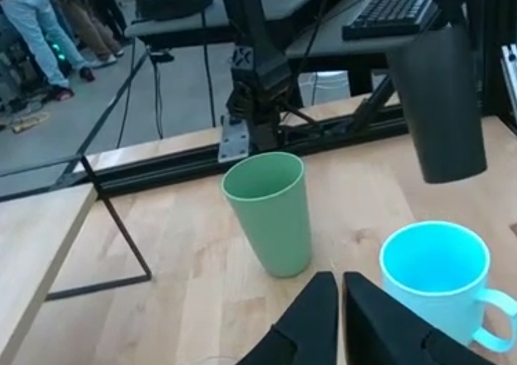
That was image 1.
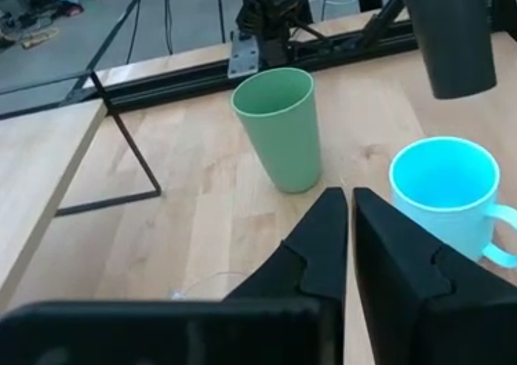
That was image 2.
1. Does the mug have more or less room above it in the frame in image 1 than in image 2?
more
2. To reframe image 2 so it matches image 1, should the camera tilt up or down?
up
